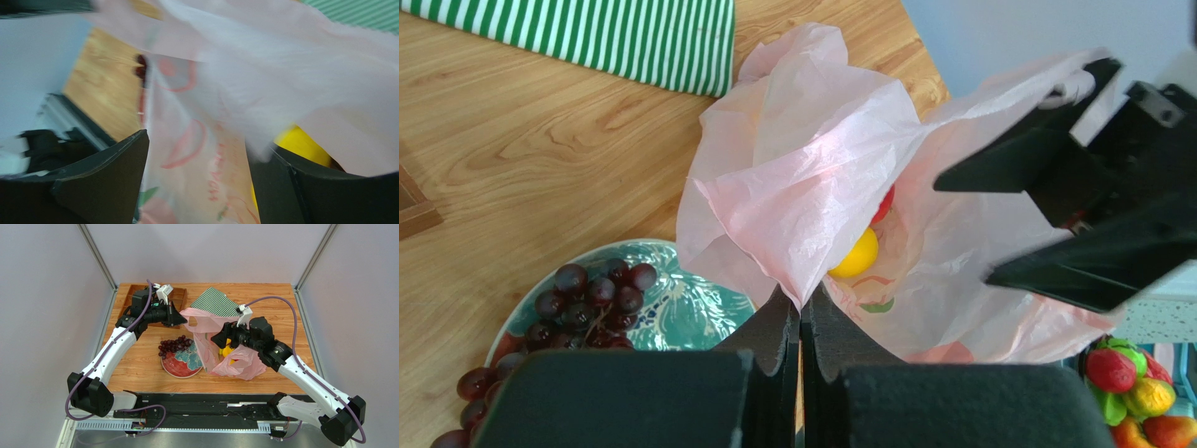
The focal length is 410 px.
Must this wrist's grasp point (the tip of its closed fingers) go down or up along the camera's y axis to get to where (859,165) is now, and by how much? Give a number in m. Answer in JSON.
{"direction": "up", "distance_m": 0.037}

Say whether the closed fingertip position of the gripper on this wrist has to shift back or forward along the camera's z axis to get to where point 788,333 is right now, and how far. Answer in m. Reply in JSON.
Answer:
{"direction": "back", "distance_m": 0.058}

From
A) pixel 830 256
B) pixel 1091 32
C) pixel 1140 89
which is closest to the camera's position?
pixel 830 256

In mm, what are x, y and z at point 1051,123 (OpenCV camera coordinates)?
(151, -63, 244)

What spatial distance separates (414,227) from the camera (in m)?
0.259

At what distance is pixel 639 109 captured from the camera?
1.256ft

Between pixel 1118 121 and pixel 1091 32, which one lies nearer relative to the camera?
pixel 1118 121

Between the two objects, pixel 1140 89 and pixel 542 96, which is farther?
pixel 542 96

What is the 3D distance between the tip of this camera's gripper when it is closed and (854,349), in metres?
0.069

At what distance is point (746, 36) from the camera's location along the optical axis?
471mm

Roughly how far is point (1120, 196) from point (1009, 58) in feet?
1.746

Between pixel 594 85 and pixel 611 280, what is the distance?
18.8 centimetres

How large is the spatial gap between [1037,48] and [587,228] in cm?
68.5

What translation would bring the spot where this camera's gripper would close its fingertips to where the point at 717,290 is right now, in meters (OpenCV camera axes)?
(-0.080, 0.040, 0.230)

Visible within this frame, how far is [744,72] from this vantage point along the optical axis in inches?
17.14

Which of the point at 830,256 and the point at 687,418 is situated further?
the point at 830,256

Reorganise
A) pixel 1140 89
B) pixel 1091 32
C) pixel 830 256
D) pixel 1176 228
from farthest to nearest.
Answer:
pixel 1091 32, pixel 1140 89, pixel 1176 228, pixel 830 256

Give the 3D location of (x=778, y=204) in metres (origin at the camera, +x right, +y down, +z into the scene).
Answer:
(-0.007, -0.006, 0.108)

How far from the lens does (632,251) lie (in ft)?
1.095

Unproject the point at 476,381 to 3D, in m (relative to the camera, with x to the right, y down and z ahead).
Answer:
(-0.202, 0.094, 0.246)

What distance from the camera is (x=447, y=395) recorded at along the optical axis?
27.2 cm

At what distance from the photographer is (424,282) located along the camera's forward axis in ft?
0.901

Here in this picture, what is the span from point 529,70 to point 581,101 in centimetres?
4.3

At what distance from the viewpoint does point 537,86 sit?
334 millimetres

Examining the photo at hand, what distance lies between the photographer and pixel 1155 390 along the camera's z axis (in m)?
0.706

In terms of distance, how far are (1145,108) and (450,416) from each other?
47.3 cm

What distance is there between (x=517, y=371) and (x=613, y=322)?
0.289 m
